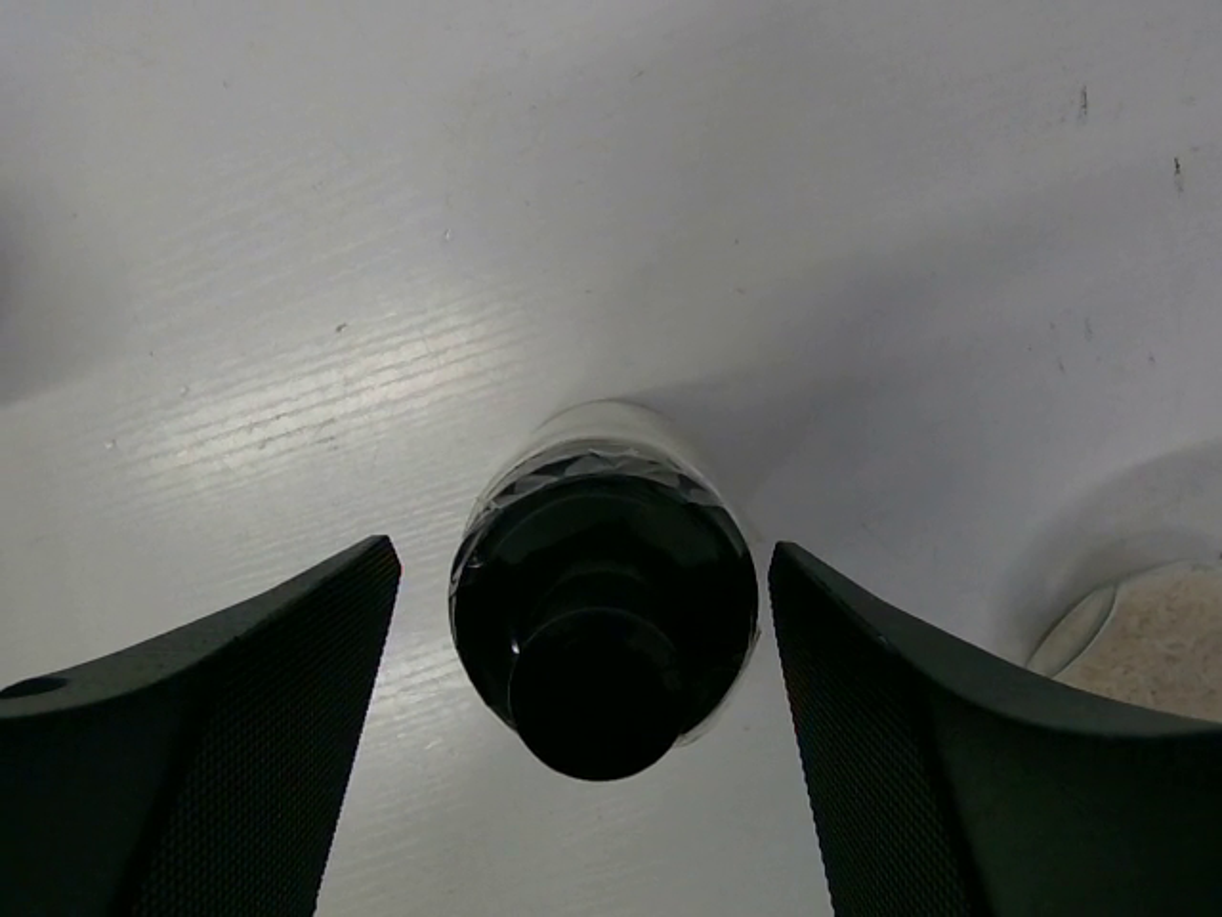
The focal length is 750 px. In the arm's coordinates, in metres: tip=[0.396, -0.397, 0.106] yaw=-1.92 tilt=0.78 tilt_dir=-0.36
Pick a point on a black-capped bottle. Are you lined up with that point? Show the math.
Black-capped bottle: at (604, 597)
Where the gripper would land, going straight down: (578, 552)
Error right in the picture ≈ 0.005 m
Error up in the picture ≈ 0.005 m, after correcting for the viewing angle (in raw pixels, the point is below the landing spot)
Picture right, in the arm's axes = (cos(yaw), sin(yaw)) = (cos(-1.92), sin(-1.92)) = (-0.342, -0.940)
Picture up, in the arm's axes = (-sin(yaw), cos(yaw)) = (0.940, -0.342)
Move = error right × picture right + error up × picture up = 0.005 × (-0.342, -0.940) + 0.005 × (0.940, -0.342) = (0.003, -0.006) m
Goal = tip + move = (0.396, -0.397) + (0.003, -0.006) = (0.399, -0.403) m
Length of the move = √(0.003² + (-0.006)²) = 0.007 m
Lined up (within 0.02 m)? 0.007 < 0.02, so yes
